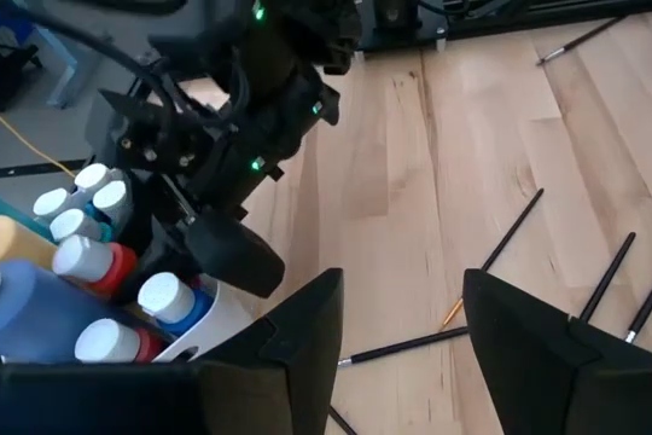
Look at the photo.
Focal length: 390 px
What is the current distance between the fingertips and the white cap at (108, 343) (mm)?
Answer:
about 208 millimetres
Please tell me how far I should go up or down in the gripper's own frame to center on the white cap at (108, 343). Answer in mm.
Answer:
down by 89 millimetres
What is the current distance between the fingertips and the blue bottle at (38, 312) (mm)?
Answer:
about 224 millimetres
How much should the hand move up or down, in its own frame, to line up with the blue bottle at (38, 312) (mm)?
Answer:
down by 66 millimetres
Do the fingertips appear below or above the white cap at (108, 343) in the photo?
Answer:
above
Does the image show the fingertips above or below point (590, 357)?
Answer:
above
